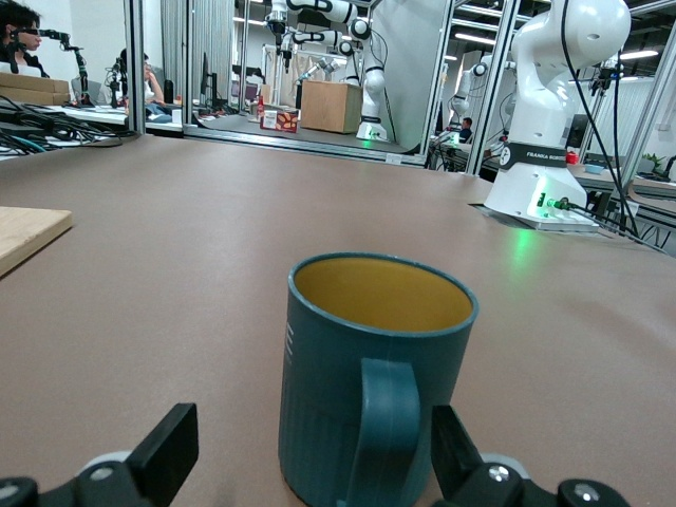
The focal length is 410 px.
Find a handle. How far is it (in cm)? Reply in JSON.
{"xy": [391, 398], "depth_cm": 13.0}
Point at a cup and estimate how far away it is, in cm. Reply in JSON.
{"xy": [345, 451], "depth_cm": 15.7}
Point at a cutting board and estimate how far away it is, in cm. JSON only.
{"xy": [29, 229], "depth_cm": 38.9}
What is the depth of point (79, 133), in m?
1.111
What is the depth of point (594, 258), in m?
0.633
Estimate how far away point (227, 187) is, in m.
0.766
